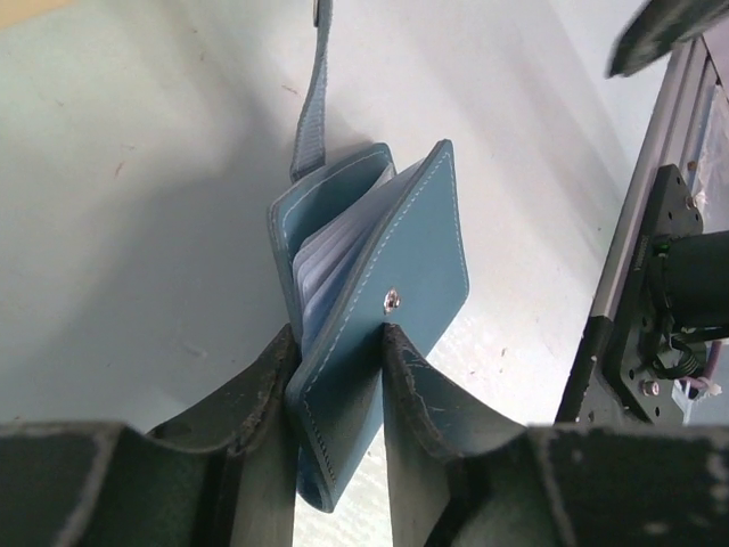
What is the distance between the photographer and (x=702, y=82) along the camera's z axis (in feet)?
1.61

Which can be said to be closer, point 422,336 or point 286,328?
point 286,328

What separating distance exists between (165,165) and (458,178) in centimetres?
13.7

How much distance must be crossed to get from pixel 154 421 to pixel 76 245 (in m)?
0.05

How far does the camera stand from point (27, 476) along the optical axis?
0.03m

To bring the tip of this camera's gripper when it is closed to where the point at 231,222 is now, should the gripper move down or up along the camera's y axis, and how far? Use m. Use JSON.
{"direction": "up", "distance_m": 0.035}

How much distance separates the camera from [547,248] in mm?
275

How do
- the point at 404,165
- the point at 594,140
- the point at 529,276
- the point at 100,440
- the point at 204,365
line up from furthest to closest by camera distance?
1. the point at 594,140
2. the point at 529,276
3. the point at 404,165
4. the point at 204,365
5. the point at 100,440

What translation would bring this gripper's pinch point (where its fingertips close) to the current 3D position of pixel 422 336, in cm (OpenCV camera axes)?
(2.6, 0.3, 1.5)

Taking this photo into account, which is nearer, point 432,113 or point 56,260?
point 56,260

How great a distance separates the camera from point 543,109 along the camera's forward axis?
29.2 cm

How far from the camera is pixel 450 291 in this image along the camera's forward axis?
0.578 feet

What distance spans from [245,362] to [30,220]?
0.07 metres

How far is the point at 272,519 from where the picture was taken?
79 millimetres

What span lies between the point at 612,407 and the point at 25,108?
31.6cm

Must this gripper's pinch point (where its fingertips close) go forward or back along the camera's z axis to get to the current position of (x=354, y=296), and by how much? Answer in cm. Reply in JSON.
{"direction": "back", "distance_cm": 2.9}

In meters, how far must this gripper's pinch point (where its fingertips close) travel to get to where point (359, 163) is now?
0.06

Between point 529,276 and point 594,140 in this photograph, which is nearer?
point 529,276

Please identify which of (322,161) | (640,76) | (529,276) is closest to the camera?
(322,161)

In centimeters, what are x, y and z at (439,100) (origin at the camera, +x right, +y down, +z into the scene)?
(3.5, -8.1, 23.1)

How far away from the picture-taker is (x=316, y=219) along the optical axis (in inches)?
5.37

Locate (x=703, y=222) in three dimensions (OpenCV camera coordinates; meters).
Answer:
(0.277, -0.041, 0.408)

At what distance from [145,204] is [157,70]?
0.04 meters

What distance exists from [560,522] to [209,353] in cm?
13.1

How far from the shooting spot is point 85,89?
0.13 metres

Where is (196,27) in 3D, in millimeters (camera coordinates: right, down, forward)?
(-55, -80, 157)

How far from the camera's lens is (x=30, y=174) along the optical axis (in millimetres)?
123
